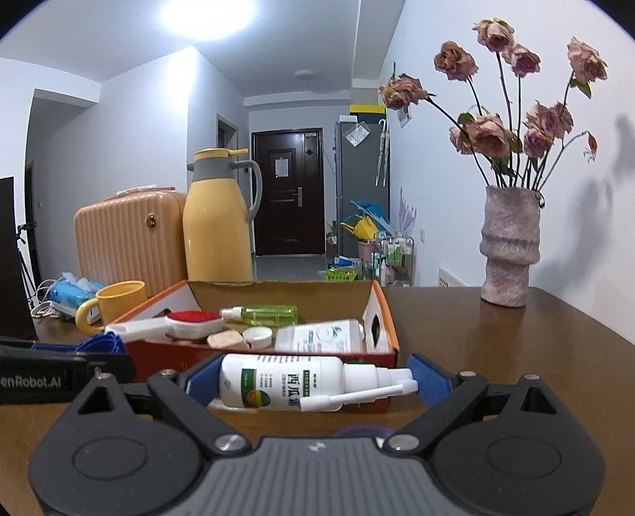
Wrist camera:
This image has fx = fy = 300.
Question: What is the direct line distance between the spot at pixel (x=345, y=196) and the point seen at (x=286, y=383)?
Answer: ~305 centimetres

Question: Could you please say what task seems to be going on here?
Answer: Picking up or placing a white bottle

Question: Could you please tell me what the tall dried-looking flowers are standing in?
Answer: A textured vase

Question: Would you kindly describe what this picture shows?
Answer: A black gripper with blue pads holds a white bottle over a brown table with a box of small items, a yellow jug, a mug, a suitcase and a vase of flowers, with a hallway and a dark door behind.

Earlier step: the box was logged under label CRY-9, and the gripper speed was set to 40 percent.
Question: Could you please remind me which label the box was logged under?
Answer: CRY-9

